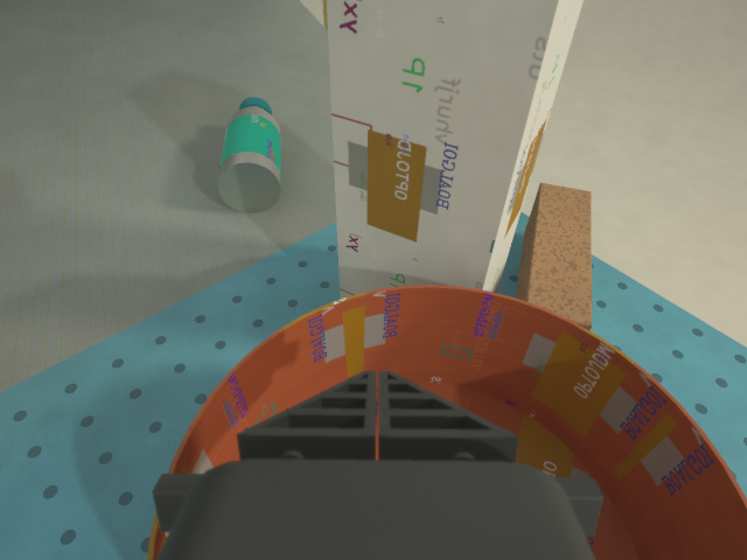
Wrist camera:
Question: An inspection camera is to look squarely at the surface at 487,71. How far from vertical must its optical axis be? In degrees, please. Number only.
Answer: 90

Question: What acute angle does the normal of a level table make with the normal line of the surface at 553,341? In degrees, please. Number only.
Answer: 89

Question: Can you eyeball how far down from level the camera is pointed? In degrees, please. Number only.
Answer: 46

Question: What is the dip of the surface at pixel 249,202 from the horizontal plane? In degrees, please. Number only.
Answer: 90

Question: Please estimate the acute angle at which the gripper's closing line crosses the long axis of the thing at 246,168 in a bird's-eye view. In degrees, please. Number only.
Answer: 82

